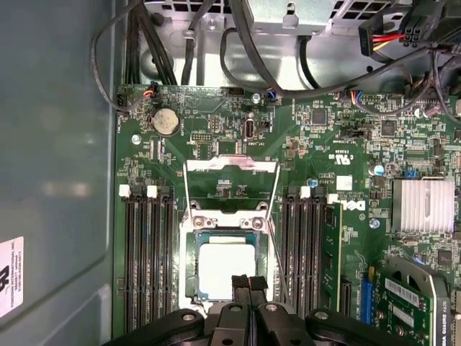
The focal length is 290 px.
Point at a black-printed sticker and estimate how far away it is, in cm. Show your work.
Position in the image: (11, 277)
Opposite edges: (12, 239), (12, 310)
Size in the image = 310 - 239 = 71 px
Real size ≈ 3.0 cm
Depth = focal length · real size / size in the image = 290 · 3.0 / 71 = 12.3 cm
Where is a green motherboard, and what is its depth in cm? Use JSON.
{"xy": [217, 144], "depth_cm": 22.9}
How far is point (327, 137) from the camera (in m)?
0.232
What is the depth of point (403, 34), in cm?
15.3
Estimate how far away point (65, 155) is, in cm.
15.8
